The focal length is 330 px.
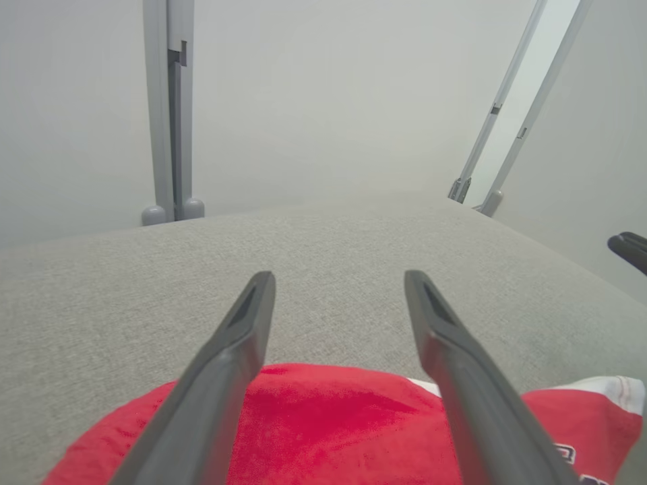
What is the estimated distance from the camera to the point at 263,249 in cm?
31.6

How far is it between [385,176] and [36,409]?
35.69 inches

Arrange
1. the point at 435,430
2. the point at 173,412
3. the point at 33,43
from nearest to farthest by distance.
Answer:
1. the point at 173,412
2. the point at 435,430
3. the point at 33,43

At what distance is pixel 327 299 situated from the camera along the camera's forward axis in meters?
0.262

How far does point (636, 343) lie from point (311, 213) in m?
0.374

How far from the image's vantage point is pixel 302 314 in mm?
244

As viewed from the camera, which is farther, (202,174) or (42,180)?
(202,174)

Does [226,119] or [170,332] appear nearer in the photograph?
[170,332]

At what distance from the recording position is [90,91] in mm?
469

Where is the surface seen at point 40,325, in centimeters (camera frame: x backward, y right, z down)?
(-20.1, -17.0, 5.0)

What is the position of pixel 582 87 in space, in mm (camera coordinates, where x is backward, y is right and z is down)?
(-869, 721, -434)

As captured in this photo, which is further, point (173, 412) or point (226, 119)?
point (226, 119)

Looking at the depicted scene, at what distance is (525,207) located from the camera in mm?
1053

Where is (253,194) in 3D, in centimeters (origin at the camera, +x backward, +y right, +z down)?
(-73.0, -14.8, -10.3)

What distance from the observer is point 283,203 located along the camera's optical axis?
78.9 cm

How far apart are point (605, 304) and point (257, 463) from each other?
0.415 m

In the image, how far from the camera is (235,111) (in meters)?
0.615

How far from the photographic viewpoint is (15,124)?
0.436 m

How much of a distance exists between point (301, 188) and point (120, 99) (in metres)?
0.395

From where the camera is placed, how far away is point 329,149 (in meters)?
0.786

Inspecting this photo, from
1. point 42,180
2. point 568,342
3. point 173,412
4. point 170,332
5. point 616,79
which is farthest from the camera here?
point 616,79

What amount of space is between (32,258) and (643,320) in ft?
1.941

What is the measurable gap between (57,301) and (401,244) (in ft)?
0.995
